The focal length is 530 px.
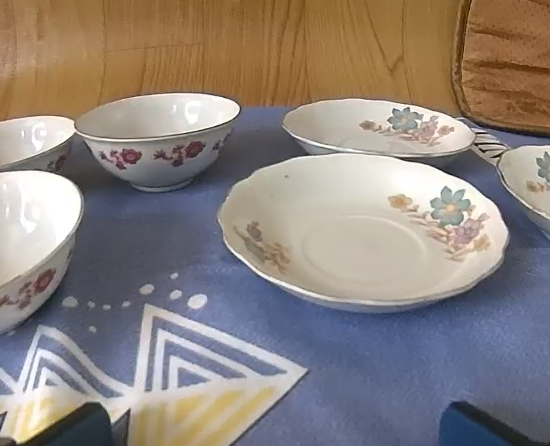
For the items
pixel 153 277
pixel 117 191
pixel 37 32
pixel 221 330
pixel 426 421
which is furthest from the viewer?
pixel 37 32

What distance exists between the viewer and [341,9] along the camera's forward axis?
430 millimetres

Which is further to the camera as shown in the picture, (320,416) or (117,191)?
(117,191)

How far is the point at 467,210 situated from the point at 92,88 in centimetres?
33.5

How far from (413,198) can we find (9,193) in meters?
0.182

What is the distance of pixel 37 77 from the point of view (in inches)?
16.78

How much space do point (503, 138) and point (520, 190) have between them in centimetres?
11.8

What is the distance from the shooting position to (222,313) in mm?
185

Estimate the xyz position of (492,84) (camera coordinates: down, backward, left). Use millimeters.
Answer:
(-128, -433, -193)

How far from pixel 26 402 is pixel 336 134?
252mm

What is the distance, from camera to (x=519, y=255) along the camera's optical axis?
21.5 cm

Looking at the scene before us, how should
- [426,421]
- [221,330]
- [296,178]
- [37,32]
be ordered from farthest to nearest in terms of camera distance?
1. [37,32]
2. [296,178]
3. [221,330]
4. [426,421]

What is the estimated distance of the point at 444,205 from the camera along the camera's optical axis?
23.2 cm

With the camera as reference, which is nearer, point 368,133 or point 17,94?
point 368,133

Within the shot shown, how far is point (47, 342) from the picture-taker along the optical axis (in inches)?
6.66

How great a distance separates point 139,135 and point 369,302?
0.185 meters

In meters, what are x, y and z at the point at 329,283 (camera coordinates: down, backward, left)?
(0.023, -0.198, -0.021)

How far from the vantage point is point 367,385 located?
0.156 m

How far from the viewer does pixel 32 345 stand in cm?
17.3

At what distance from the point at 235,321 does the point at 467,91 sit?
1.133 ft

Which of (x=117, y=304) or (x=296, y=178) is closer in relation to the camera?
(x=117, y=304)

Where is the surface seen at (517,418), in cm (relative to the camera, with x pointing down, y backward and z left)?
(5.8, -14.1, -7.5)

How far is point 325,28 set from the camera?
0.437m
